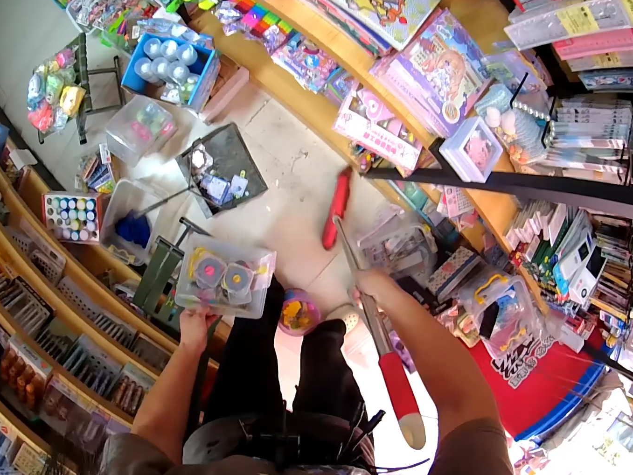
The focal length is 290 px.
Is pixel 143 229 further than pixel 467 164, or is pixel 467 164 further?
pixel 143 229

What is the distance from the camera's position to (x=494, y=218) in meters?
0.631

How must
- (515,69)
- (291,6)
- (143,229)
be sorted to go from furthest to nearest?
(143,229) > (291,6) > (515,69)

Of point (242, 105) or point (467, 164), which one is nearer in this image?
point (467, 164)

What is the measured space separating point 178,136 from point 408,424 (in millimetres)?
1119

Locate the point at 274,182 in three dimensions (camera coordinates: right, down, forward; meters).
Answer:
(-0.159, -0.207, 1.070)

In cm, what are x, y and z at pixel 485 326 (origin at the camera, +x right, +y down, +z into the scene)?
(50.1, 26.6, 71.7)

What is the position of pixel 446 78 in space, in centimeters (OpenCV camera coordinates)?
(24.4, -29.6, 43.8)

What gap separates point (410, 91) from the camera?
438mm

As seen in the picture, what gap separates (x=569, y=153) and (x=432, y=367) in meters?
0.441

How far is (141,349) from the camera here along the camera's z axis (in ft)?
2.589

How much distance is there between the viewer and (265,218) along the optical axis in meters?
1.108

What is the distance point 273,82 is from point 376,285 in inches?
32.25

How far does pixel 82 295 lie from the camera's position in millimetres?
695

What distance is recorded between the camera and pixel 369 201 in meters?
1.140

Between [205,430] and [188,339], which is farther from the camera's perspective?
[188,339]

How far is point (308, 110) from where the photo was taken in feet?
3.191

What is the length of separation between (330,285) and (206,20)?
1.224 metres

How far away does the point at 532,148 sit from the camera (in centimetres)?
41.6

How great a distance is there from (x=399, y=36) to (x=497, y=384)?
53.22 inches

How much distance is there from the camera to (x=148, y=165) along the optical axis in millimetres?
945

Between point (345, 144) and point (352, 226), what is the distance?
0.325m

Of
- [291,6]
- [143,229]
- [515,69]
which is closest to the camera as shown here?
[515,69]
